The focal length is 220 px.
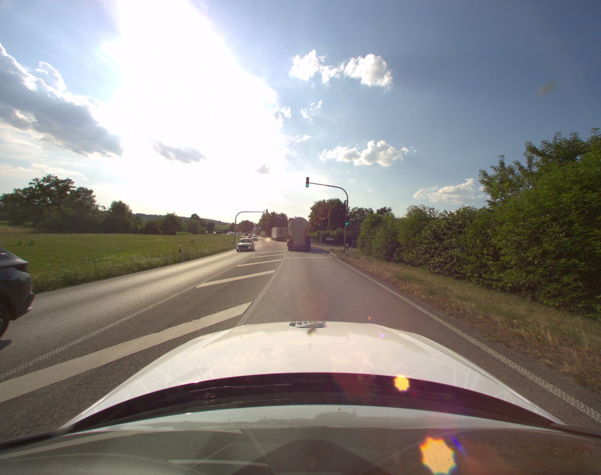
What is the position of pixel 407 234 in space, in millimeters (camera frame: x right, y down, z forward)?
(5834, -72, 12790)

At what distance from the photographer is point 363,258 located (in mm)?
16107

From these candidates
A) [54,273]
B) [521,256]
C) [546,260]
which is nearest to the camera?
[54,273]

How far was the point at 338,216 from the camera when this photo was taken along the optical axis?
158ft

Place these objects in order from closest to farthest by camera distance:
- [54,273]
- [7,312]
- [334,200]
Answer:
1. [7,312]
2. [54,273]
3. [334,200]

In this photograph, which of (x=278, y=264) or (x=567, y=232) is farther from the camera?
(x=278, y=264)

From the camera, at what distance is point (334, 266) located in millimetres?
11773

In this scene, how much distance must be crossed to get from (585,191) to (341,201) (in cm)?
4479

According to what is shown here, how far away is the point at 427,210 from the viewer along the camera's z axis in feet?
43.1

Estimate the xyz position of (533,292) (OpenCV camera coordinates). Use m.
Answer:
(5.59, 1.37, 5.49)

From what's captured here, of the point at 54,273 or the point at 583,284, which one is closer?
the point at 54,273

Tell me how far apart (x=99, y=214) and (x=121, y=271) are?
64.0 metres

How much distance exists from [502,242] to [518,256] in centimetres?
54

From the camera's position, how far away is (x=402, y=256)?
499 inches

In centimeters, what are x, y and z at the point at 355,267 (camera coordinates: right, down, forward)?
(252, 156, 1115)

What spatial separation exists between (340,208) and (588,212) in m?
43.6

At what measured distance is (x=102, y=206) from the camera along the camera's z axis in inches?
2286

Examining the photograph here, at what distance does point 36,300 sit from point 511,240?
32.6ft

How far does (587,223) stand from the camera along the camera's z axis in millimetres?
4349

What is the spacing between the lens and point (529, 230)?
5.21 metres

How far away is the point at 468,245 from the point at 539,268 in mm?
2446

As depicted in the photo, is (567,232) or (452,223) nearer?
(567,232)

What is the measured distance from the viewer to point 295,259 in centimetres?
1550
